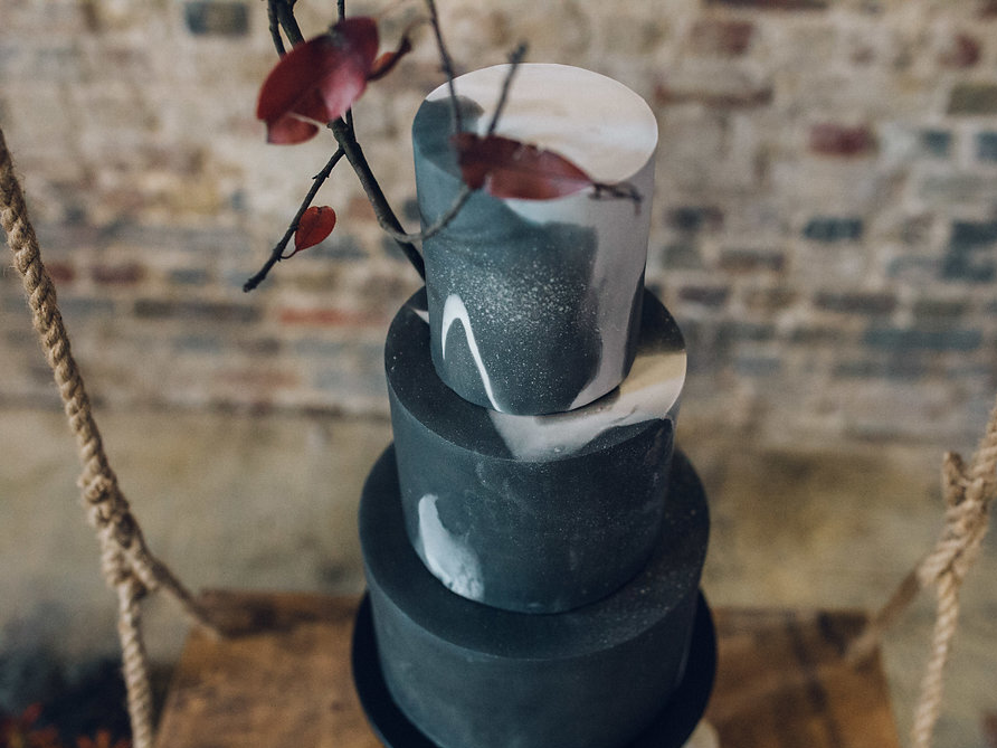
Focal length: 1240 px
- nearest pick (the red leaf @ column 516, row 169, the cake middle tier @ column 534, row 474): the red leaf
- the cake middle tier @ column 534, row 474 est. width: 0.137 m
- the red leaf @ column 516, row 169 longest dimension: 0.058 m
